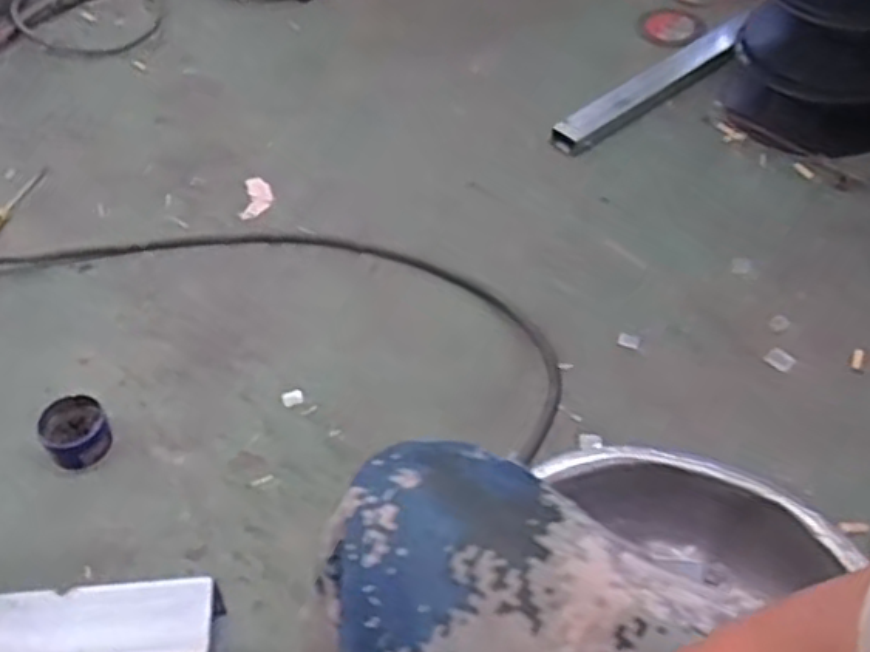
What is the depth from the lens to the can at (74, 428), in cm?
113.1
